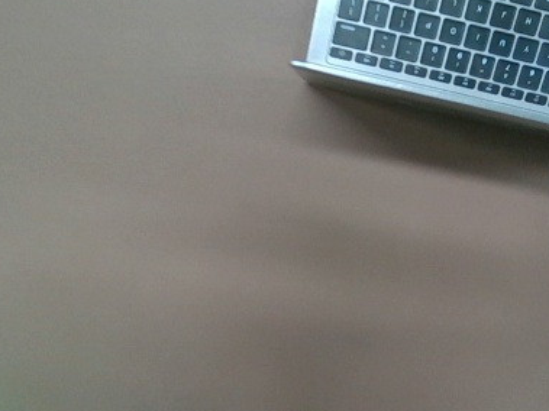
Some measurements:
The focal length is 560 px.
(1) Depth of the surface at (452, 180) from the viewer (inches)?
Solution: Somewhere near 17.1 inches.
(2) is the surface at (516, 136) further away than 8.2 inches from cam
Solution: Yes
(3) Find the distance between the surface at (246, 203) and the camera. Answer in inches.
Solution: Looks like 17.9 inches.
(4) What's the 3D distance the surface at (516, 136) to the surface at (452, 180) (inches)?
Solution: roughly 2.3 inches
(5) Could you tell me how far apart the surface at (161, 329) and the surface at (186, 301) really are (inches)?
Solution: approx 1.4 inches
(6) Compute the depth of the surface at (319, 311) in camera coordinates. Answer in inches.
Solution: 18.6 inches.
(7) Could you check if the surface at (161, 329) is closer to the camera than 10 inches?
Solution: No
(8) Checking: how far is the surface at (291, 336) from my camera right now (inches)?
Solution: 18.9 inches from the camera.
